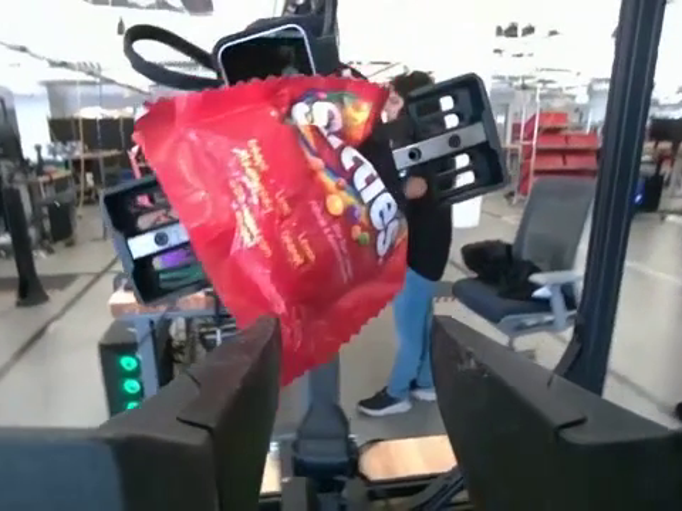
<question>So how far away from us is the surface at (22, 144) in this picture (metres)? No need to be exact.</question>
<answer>I'd estimate 4.7 metres.</answer>
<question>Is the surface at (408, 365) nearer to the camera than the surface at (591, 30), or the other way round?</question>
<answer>The surface at (408, 365) is the nearer one.</answer>
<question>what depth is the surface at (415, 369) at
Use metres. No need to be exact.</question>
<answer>Depth: 2.3 metres.</answer>
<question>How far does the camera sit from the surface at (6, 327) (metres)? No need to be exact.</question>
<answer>Roughly 3.3 metres.</answer>
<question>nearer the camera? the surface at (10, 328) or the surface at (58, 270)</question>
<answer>The surface at (10, 328), I think.</answer>
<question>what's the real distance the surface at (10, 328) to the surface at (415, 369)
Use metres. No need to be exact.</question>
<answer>Roughly 3.0 metres in a straight line.</answer>
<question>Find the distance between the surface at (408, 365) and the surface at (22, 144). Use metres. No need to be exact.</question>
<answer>Straight line: 4.7 metres.</answer>
